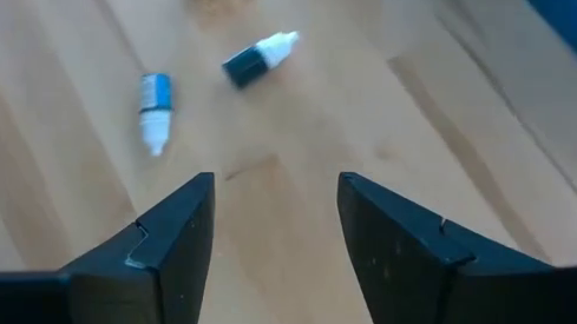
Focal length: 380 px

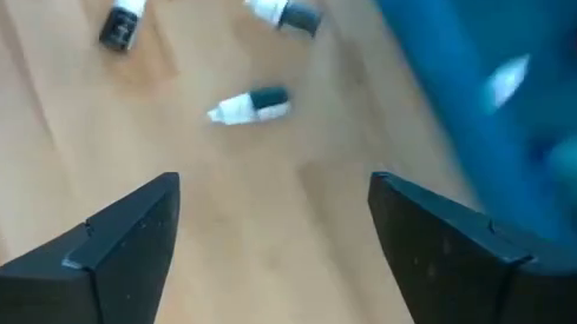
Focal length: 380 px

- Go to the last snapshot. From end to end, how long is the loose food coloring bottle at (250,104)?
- 2.0 in
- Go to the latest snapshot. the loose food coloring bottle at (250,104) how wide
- 0.7 in
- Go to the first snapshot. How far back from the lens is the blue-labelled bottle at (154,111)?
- 8.8 in
